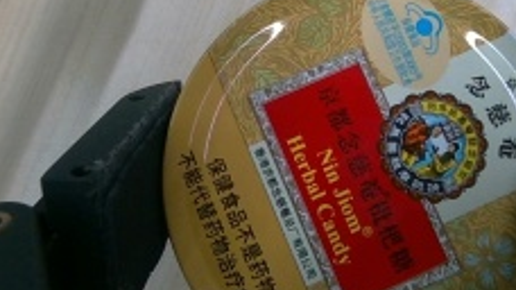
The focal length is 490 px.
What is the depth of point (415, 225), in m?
0.08
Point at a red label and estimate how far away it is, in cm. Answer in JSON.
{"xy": [372, 220], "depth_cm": 7.8}
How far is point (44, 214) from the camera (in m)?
0.07
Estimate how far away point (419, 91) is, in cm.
8.0
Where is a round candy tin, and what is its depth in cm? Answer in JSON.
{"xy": [372, 177], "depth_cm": 7.8}
